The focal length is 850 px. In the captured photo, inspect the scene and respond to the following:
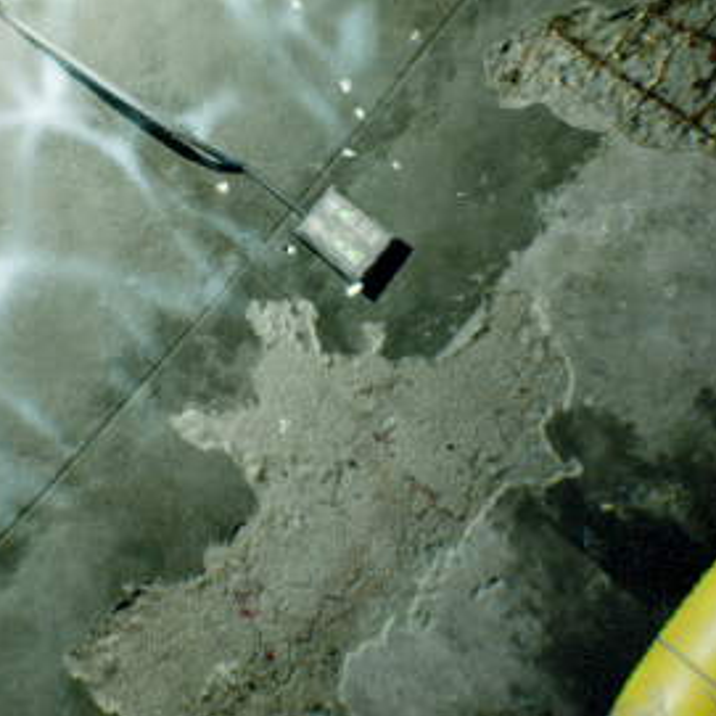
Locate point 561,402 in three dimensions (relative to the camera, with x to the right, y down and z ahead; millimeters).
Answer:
(911, 152, 4290)

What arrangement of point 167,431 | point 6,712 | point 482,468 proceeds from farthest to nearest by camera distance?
point 482,468 → point 167,431 → point 6,712

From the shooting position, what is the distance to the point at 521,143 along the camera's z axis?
408cm

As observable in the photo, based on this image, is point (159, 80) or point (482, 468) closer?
point (159, 80)

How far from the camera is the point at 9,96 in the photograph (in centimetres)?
319

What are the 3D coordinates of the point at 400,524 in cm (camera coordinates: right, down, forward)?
(15, 70, 421)

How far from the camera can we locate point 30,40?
10.2 ft

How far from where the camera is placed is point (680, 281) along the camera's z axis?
4204 millimetres

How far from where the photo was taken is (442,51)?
3945 millimetres

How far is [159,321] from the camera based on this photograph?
393 centimetres

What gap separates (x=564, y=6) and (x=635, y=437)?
2018 millimetres

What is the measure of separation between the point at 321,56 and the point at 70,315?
1.69 meters

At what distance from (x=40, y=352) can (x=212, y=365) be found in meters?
0.80

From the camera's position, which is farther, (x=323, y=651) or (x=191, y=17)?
(x=323, y=651)

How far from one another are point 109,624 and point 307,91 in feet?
8.17

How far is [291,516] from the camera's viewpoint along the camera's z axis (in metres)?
4.08

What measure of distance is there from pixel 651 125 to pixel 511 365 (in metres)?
1.30

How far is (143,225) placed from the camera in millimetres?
3798

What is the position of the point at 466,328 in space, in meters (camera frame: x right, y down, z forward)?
(0.49, -0.18, 4.23)

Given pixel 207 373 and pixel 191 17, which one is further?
pixel 207 373

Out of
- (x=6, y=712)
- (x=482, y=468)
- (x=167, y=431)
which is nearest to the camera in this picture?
(x=6, y=712)

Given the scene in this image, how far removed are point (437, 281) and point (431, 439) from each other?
0.74 m

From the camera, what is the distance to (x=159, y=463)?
3.92m
